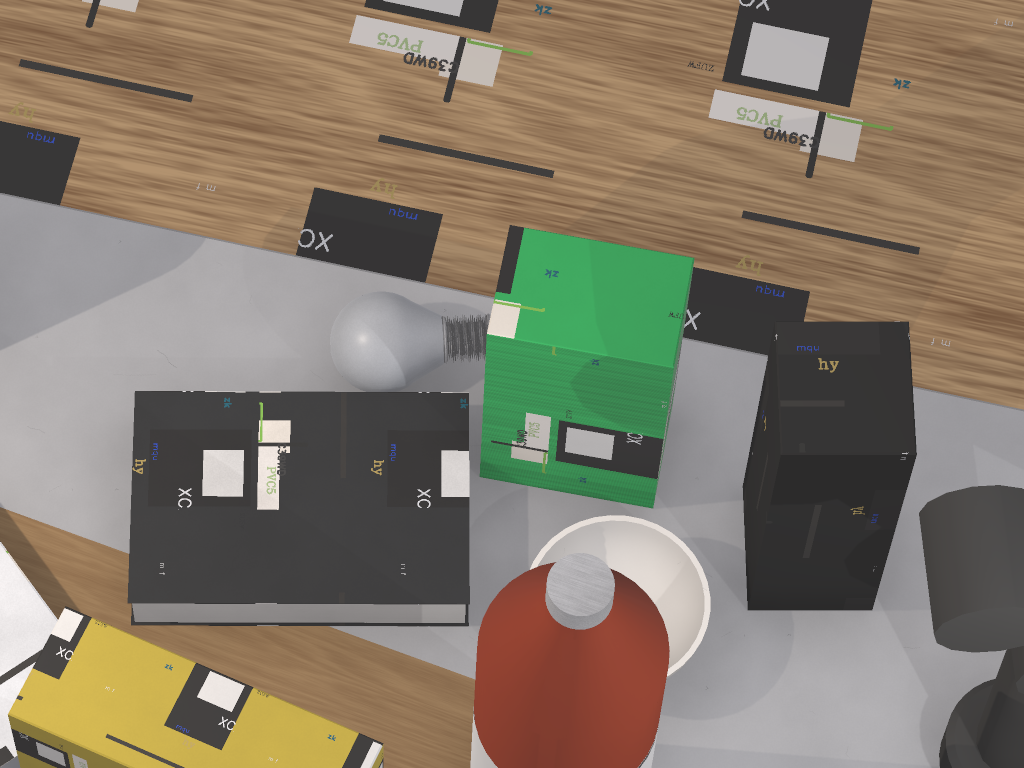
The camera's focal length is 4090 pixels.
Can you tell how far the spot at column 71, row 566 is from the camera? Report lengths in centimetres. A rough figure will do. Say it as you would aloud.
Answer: two hundred thirteen centimetres
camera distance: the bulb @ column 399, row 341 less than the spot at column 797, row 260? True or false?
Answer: true
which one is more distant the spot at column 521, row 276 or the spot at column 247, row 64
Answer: the spot at column 247, row 64
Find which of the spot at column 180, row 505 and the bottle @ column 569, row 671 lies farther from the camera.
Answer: the spot at column 180, row 505
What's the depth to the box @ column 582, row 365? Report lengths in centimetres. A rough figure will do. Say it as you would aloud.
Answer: two hundred one centimetres
